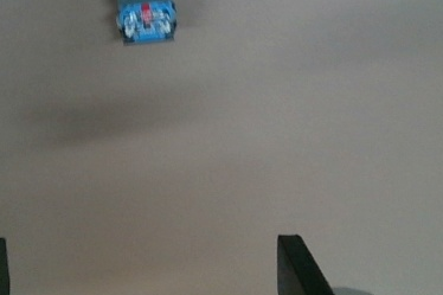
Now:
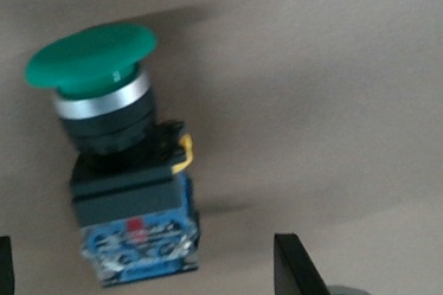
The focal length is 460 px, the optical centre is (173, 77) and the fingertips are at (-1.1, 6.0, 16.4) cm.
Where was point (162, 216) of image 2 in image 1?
[159, 5]
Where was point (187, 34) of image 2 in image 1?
out of view
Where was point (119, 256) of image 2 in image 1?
[135, 25]
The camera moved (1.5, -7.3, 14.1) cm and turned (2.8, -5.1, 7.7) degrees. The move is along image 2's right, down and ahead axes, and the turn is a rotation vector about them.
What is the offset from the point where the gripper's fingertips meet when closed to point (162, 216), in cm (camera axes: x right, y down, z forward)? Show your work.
Match in image 1: (159, 5)
Lens distortion: small
Corrected for the turn = (159, 5) rotated by (-2.8, 5.1, -7.7) degrees = (192, 28)
Parallax in y = 28 - 216 = -188 px
Pixels from centre = 28 - 77 = -49 px
Depth = (focal length * move down - pixels from centre * move ahead) / parallax = (460 * (-7.3) - (-49) * 14.1) / (-188) = (-3358 - (-690.9)) / (-188) = -2667.1 / (-188) = 14.2 cm
Right of the camera = (x - centre x) * depth / focal length = (162 - 173) * 14.2 / 460 = -0.3 cm
Down from the camera = (y - centre y) * depth / focal length = (216 - 77) * 14.2 / 460 = 4.3 cm
From the fingertips = (right, down, depth) - fingertips = (-0.3, 4.3, 14.2) - (-1.1, 6.0, 16.4) = (0.8, -1.7, -2.2) cm
Between the fingers? no
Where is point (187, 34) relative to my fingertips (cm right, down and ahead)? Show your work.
Match in image 1: out of view, so can't triangulate
Depth by eye ~ 15.2 cm
Right of the camera = (x - centre x) * depth / focal length = (187 - 173) * 15.2 / 460 = 0.5 cm
Down from the camera = (y - centre y) * depth / focal length = (34 - 77) * 15.2 / 460 = -1.4 cm
From the fingertips = (right, down, depth) - fingertips = (0.5, -1.4, 15.2) - (-1.1, 6.0, 16.4) = (1.6, -7.4, -1.2) cm
Between the fingers? no
